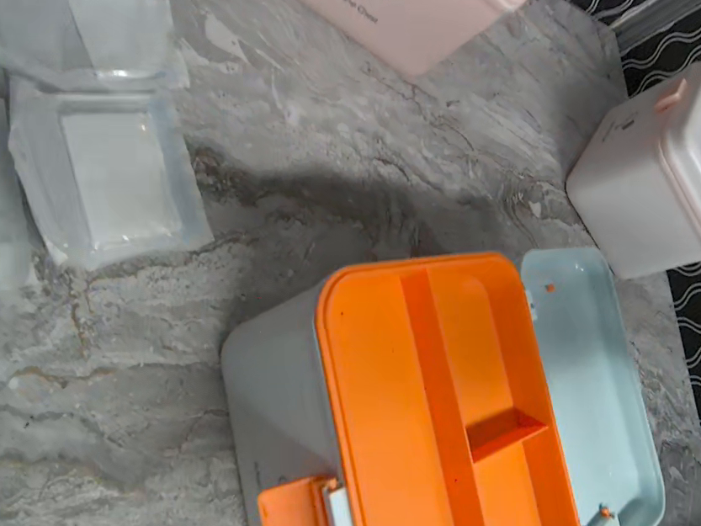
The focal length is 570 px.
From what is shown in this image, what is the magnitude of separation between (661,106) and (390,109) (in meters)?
0.326

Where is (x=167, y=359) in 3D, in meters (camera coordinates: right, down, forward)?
(-0.104, 0.053, 0.358)

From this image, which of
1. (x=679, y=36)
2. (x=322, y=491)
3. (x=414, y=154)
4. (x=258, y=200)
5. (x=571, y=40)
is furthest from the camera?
(x=679, y=36)

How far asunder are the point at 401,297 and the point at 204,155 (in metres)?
0.171

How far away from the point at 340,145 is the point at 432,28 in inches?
4.73

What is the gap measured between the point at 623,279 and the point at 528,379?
399 millimetres

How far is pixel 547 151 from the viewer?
644 mm

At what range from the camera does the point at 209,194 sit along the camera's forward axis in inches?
15.78

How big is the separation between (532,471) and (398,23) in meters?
0.344

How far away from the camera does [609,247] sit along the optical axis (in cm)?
64.6

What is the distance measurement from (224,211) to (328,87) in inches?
5.72

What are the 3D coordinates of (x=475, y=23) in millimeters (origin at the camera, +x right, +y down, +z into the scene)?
(105, -184, 453)

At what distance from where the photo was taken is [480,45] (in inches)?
24.30

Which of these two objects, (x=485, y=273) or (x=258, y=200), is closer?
(x=485, y=273)

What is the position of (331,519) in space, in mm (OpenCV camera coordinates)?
(-6, 105, 252)

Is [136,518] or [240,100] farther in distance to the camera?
[240,100]

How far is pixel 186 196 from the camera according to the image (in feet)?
1.257

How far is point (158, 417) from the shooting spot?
0.346 metres

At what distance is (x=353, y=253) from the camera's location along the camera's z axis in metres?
0.451

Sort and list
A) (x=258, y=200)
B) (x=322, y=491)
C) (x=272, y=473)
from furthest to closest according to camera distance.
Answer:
1. (x=258, y=200)
2. (x=272, y=473)
3. (x=322, y=491)

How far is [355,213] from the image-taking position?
18.18 inches

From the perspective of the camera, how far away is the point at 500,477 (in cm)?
34.0
